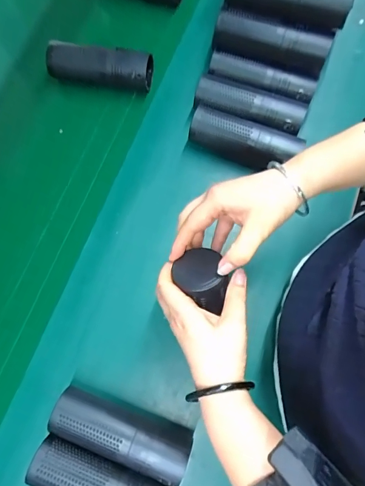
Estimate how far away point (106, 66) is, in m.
0.568
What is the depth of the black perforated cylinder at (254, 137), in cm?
53.6
